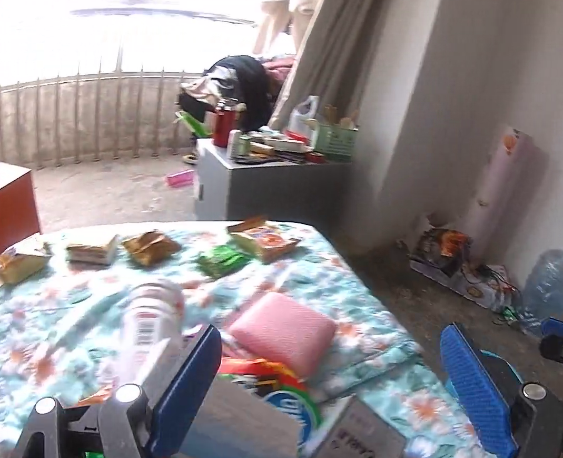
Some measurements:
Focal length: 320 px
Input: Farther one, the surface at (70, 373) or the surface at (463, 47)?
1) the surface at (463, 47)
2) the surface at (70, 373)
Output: 1
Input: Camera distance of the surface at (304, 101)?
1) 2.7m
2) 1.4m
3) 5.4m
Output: 2
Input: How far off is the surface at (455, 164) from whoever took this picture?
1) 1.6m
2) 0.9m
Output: 1
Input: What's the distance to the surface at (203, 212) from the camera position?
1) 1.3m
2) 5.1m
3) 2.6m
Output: 1
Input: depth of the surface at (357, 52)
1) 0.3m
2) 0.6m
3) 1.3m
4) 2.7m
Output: 3
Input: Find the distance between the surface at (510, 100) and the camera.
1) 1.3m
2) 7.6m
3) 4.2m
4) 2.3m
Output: 1
